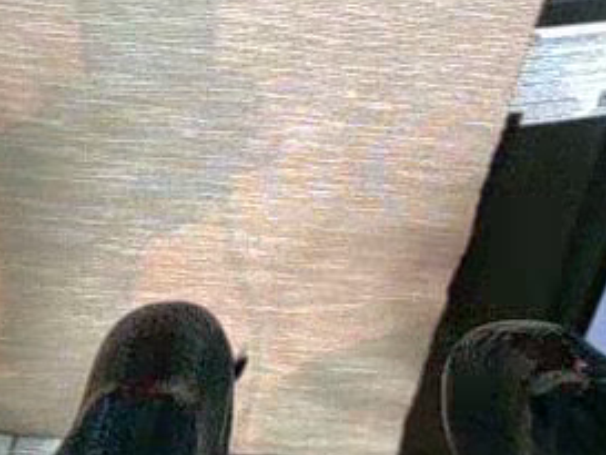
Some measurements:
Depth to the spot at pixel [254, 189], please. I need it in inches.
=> Somewhere near 14.4 in.
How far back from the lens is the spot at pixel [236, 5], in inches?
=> Maybe 12.5 in.
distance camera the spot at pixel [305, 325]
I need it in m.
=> Estimated at 0.416 m.
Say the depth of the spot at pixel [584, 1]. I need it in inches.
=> 12.8 in or so.
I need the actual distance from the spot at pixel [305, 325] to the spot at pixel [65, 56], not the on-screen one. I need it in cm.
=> My estimate is 16.4 cm.
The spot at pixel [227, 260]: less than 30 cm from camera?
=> no
